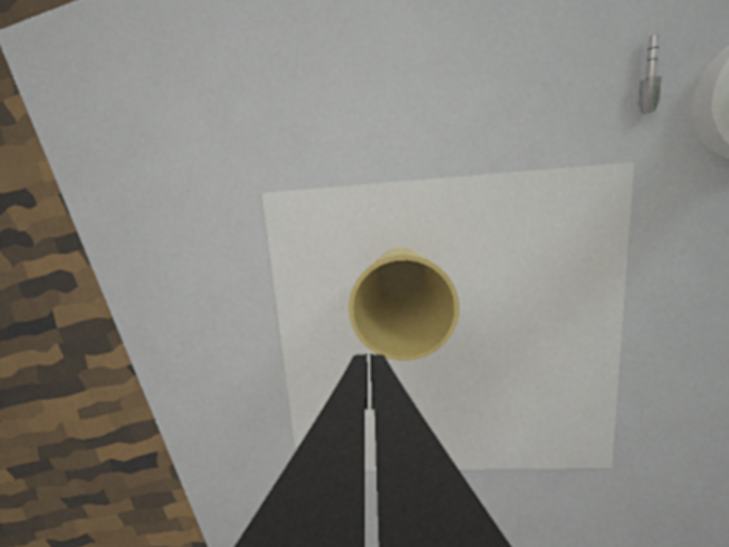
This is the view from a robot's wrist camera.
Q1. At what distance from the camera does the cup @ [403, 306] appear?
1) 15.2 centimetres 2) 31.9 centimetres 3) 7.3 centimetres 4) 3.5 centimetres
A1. 2

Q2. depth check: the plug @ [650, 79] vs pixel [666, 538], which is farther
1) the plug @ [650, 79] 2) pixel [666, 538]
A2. 2

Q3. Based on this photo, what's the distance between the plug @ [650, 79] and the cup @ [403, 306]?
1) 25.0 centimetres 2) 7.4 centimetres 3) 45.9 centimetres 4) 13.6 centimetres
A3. 1

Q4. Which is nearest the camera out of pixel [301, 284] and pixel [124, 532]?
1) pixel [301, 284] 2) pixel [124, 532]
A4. 1

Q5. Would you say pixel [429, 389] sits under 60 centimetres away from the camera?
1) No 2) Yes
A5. 2

